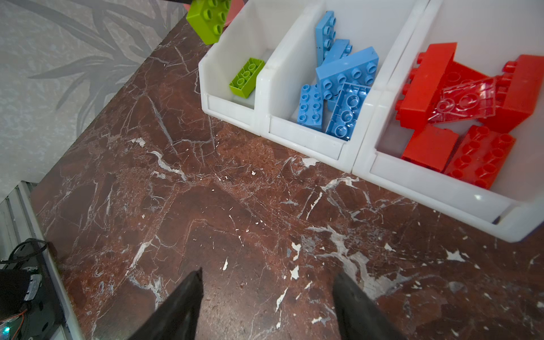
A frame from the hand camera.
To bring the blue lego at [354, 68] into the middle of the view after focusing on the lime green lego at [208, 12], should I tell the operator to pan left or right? right
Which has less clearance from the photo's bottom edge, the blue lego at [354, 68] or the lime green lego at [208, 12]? the blue lego
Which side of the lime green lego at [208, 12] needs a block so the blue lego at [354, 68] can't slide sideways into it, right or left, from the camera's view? right
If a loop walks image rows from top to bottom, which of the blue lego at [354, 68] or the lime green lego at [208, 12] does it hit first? the lime green lego
